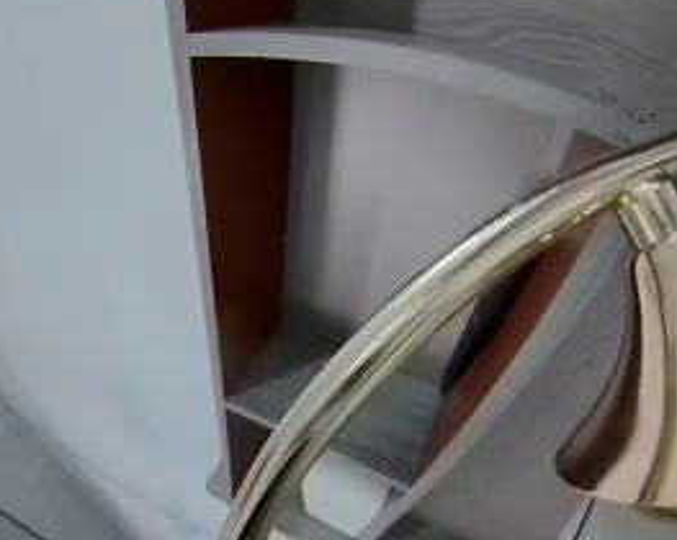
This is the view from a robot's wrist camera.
Relative to the camera, is the point at x=99, y=435 farther off than the point at x=510, y=317? Reply YES or NO.
YES.
Check whether the distance from the camera to the point at x=341, y=487 is below 34cm. Reply YES or NO.
NO.
I want to know how far the point at x=328, y=312 is from the camera.
44.9cm.
Say which is more distant from the camera: the point at x=222, y=81 or the point at x=81, y=397.
The point at x=81, y=397.
In this image, is the point at x=431, y=106 over 60cm away from the camera? Reply YES or NO.
NO.
